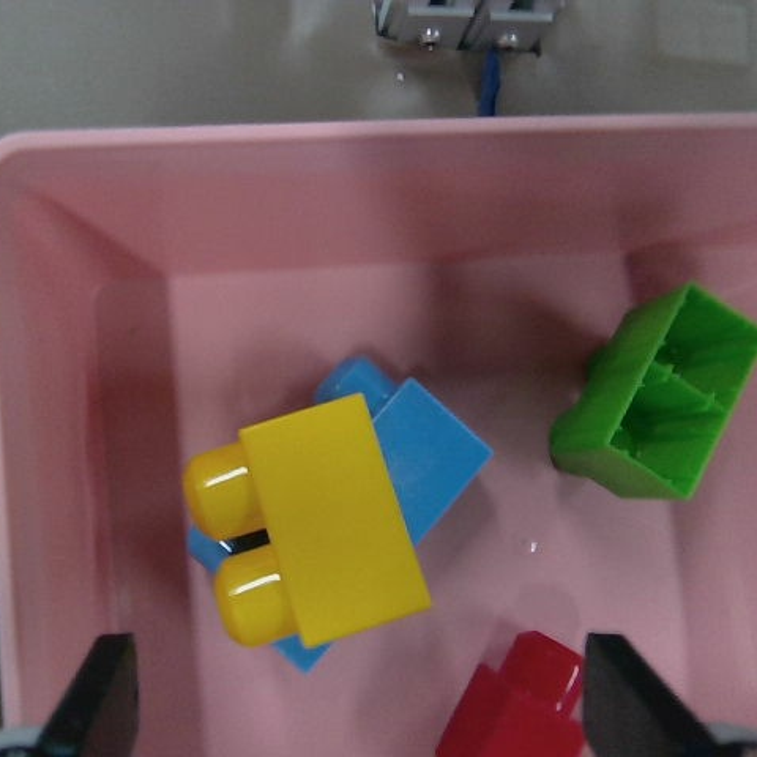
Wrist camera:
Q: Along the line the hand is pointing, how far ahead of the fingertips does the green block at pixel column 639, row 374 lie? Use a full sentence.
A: The approach-axis offset between the TCP and the green block at pixel column 639, row 374 is 0.105 m.
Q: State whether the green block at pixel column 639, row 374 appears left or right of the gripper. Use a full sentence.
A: Aligning the TCP with the green block at pixel column 639, row 374 requires a shift to the right.
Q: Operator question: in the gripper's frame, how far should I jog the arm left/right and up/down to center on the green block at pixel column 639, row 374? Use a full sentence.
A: Aligning the claw with the green block at pixel column 639, row 374 in the tool frame takes 0.104 m right and 0.048 m up.
